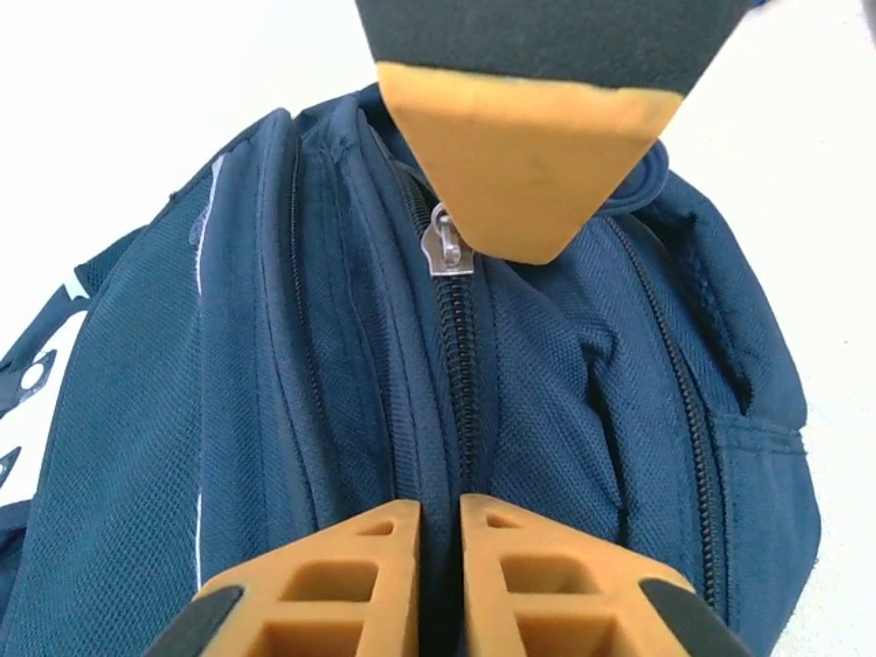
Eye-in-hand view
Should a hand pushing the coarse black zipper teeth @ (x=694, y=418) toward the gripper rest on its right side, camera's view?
yes
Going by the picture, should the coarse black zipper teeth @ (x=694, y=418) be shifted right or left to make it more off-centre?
right
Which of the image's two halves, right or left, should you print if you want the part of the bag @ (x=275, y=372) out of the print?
right
